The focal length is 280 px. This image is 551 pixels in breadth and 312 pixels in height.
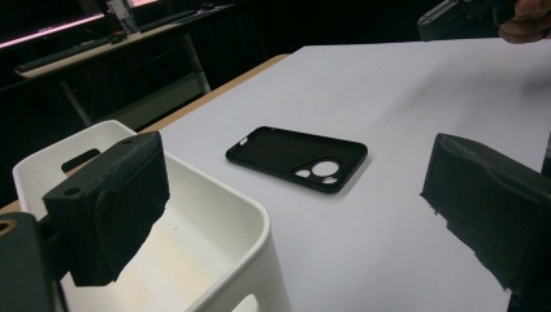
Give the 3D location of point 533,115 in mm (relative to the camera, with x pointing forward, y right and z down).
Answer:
(304, 280, -45)

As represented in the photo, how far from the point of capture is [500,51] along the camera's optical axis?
46.0cm

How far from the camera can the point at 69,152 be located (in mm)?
297

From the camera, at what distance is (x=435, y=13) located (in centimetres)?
29.1

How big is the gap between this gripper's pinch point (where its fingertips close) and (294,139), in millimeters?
259

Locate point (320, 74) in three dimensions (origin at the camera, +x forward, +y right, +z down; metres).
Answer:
(0.554, 0.088, -0.160)

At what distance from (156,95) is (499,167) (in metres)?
1.953

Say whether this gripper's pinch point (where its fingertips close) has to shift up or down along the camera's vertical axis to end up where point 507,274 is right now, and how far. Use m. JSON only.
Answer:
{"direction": "down", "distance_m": 0.025}

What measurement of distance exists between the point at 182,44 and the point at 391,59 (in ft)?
5.865

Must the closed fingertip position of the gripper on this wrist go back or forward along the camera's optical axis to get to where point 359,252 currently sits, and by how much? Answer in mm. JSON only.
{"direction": "forward", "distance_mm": 103}

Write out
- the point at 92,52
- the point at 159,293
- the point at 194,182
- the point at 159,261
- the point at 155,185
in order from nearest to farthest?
the point at 155,185 < the point at 194,182 < the point at 159,293 < the point at 159,261 < the point at 92,52

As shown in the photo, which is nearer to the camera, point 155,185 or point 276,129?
point 155,185

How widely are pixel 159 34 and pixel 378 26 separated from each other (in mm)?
956

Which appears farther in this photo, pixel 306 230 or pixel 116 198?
pixel 306 230

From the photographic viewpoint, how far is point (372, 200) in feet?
0.833

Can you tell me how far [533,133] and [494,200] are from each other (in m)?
0.299

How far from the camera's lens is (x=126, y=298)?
0.225 metres

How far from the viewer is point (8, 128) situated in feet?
4.768

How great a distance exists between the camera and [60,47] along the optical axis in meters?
1.447

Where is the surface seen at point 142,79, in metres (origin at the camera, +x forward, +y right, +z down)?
(1.922, -0.912, -0.523)

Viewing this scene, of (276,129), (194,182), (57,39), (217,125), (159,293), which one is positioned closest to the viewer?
(194,182)

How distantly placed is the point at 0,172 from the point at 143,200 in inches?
79.04

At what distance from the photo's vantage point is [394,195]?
0.253m

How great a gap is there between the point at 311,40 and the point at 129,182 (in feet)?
5.430

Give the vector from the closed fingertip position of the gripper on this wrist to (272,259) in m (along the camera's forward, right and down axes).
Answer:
(0.027, -0.011, 0.049)

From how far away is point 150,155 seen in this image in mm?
85
